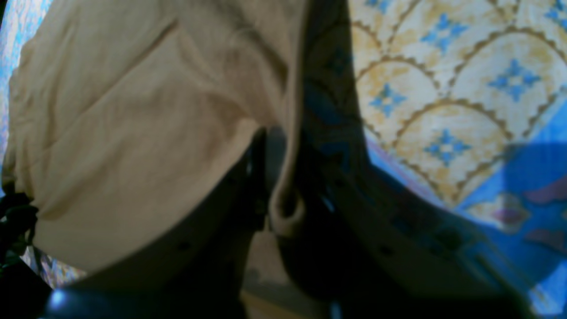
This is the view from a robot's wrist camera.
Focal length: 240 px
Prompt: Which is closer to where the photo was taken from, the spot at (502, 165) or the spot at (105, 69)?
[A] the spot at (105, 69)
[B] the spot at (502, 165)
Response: B

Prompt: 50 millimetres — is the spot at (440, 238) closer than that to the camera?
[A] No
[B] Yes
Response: A

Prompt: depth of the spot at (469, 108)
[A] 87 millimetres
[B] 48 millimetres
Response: A

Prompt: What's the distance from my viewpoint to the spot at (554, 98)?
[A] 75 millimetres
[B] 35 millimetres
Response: A

